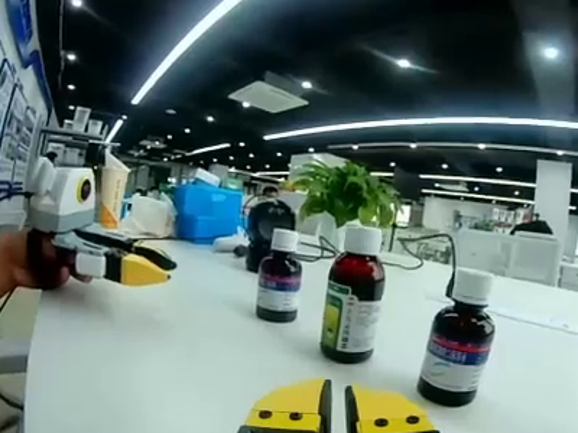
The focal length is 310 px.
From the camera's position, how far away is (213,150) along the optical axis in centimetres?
601.4

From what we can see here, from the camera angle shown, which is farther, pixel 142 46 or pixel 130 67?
pixel 130 67

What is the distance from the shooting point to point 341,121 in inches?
186.28

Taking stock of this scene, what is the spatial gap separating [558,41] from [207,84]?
4.62 m

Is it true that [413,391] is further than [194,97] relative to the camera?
No

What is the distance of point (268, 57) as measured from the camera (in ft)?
11.37

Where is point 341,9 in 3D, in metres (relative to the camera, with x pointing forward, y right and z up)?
(2.388, 0.389, 1.976)

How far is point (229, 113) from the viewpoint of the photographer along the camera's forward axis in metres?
5.36

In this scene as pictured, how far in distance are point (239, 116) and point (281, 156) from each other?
110.9 centimetres

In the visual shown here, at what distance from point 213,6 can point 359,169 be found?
2562 millimetres

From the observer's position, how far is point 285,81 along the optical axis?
394.0cm

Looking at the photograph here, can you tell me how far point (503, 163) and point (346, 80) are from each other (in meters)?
3.27

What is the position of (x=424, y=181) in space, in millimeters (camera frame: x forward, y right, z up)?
(4908, 2313, 642)

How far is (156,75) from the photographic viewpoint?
394.5 centimetres

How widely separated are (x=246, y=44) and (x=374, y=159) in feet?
10.22

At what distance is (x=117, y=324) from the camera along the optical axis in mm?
250

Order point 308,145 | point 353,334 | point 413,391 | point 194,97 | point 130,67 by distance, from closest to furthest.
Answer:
point 413,391
point 353,334
point 130,67
point 194,97
point 308,145

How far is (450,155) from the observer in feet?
15.37

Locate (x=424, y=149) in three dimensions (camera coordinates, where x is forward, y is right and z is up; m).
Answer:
(4.766, 2.256, 1.184)

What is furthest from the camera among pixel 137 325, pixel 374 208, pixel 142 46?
pixel 142 46

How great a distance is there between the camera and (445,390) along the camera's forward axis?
0.535 feet

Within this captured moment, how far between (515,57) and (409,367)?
3307 mm

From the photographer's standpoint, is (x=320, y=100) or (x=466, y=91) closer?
(x=466, y=91)
